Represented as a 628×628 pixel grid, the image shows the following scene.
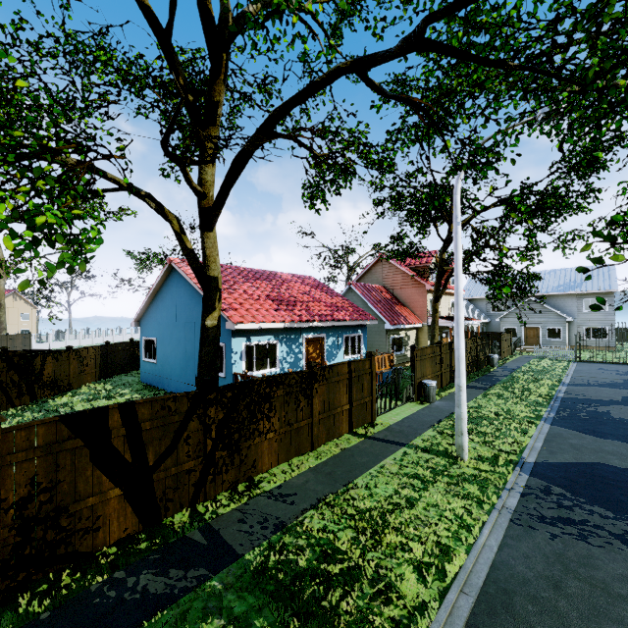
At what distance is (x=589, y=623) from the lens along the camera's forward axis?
4.16 metres

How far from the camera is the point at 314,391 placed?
30.5ft

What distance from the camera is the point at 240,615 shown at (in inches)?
167

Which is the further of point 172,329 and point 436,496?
point 172,329

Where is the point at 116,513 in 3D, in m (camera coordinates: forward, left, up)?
(5.53, 3.48, -3.52)

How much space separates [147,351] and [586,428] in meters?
21.1

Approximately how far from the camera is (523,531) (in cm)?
597

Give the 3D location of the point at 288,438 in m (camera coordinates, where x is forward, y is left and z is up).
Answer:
(8.62, 0.69, -3.41)

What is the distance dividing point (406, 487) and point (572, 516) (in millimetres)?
3226

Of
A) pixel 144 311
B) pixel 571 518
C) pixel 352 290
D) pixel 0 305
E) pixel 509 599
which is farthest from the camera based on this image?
pixel 0 305

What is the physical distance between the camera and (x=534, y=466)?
8.55m

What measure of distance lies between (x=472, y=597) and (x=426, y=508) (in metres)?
2.01

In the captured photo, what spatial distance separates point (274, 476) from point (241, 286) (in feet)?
32.7

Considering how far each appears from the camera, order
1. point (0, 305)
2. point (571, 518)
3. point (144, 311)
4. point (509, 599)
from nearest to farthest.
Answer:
point (509, 599) < point (571, 518) < point (144, 311) < point (0, 305)

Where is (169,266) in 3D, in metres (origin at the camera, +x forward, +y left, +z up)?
(16.12, 7.43, 2.44)

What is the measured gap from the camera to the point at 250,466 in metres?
7.66

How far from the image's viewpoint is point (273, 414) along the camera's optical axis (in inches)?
324

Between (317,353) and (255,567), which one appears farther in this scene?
(317,353)

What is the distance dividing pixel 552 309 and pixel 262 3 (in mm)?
37748

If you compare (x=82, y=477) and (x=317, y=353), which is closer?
(x=82, y=477)

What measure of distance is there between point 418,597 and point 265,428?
457cm

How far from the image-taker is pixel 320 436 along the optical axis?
31.4ft

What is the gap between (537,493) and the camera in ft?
23.8
